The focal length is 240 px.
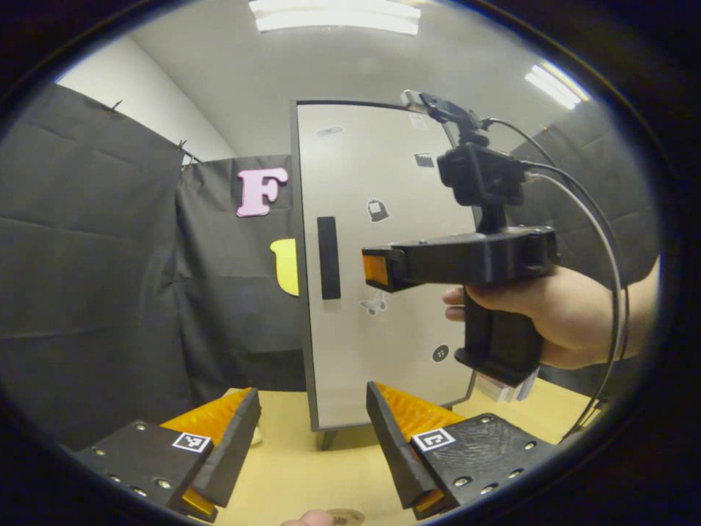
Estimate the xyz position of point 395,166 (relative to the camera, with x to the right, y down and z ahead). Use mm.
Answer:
(106, -235, 463)

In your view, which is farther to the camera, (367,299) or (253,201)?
(253,201)

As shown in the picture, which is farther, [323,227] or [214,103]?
[214,103]

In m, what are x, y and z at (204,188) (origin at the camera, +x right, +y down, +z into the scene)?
(-0.797, -0.485, 1.058)

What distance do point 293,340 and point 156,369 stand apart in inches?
25.59

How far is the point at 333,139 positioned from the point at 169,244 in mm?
980

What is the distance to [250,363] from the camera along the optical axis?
924 mm

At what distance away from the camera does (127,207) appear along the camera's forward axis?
61.0 cm

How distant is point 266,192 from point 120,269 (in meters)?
0.874

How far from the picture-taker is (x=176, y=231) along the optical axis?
37.59 inches

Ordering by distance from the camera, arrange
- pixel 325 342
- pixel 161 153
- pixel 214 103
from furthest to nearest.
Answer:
pixel 214 103
pixel 161 153
pixel 325 342

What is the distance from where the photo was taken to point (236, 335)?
925 mm

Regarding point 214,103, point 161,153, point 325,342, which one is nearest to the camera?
point 325,342

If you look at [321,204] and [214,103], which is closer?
[321,204]

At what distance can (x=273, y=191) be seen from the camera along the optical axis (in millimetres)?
1183

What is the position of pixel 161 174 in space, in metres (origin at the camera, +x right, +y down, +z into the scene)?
(-0.962, -0.552, 0.841)

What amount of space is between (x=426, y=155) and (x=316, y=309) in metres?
0.460

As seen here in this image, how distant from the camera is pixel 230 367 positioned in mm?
897

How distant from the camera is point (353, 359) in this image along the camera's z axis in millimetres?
410

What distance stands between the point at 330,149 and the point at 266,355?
973 mm

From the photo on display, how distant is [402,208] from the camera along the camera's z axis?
0.454 m

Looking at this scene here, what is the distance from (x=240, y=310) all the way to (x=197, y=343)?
0.300 metres

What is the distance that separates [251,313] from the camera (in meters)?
0.957
